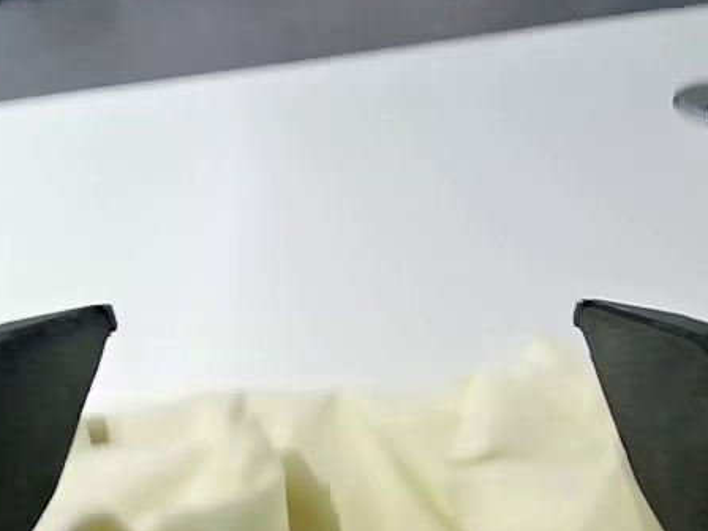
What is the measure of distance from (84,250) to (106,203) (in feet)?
0.148

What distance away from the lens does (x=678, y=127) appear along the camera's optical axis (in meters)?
0.286

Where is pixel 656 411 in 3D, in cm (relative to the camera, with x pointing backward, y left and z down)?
(-7.0, -4.7, 2.3)

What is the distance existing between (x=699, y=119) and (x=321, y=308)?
256 millimetres

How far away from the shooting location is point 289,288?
0.243 metres

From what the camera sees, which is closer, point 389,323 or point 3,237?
point 389,323

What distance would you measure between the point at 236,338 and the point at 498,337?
11.9 centimetres

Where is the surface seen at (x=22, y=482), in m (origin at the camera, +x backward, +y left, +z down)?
(-0.073, 0.050, 0.033)

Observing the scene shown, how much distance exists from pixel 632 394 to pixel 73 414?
100mm

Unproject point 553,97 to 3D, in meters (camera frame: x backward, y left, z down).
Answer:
(-0.332, -0.137, -0.114)

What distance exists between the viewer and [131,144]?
1.241 ft

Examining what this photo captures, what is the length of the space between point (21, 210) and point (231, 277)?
180 millimetres

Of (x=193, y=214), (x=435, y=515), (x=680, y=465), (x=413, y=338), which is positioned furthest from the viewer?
(x=193, y=214)

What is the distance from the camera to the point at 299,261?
25.6 centimetres

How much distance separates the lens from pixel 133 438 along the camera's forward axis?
192mm

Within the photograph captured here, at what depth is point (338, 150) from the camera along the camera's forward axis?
32.8cm

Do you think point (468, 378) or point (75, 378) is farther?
point (468, 378)

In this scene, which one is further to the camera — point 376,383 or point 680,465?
point 376,383

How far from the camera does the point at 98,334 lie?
10.0 centimetres

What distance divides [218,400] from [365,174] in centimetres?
16.7

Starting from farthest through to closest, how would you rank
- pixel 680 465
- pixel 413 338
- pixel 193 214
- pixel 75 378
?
pixel 193 214, pixel 413 338, pixel 75 378, pixel 680 465

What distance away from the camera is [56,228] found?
1.034 feet

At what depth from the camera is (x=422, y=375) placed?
193 millimetres
